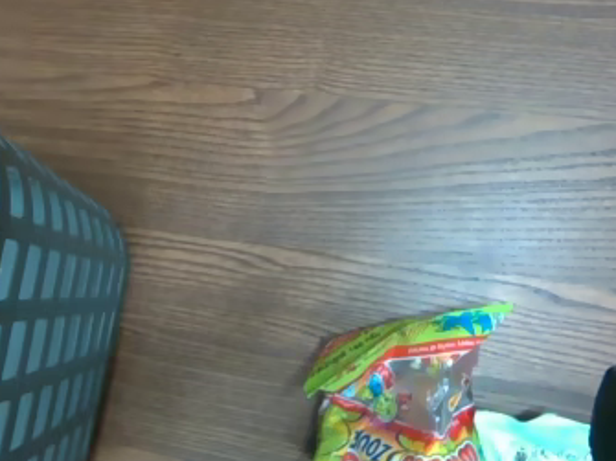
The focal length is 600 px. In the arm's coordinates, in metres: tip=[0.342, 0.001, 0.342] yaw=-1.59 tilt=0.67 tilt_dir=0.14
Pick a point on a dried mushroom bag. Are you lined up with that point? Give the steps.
Dried mushroom bag: pixel (390, 373)
Going straight down, the gripper lands at: (325, 333)
Gap right in the picture: about 0.043 m
Gap up in the picture: about -0.023 m
Picture right, in the arm's axes = (cos(yaw), sin(yaw)) = (cos(-1.59), sin(-1.59)) = (-0.019, -1.000)
Picture up, in the arm's axes = (-sin(yaw), cos(yaw)) = (1.000, -0.019)
Move = gap right * picture right + gap up * picture up = 0.043 * (-0.019, -1.000) + (-0.023) * (1.000, -0.019) = (-0.024, -0.043) m
Target = tip + move = (0.342, 0.001) + (-0.024, -0.043) = (0.318, -0.042) m
Length of the move = sqrt((-0.024)^2 + (-0.043)^2) = 0.049 m
Lined up (within 0.02 m)? 0.049 >= 0.02, so no
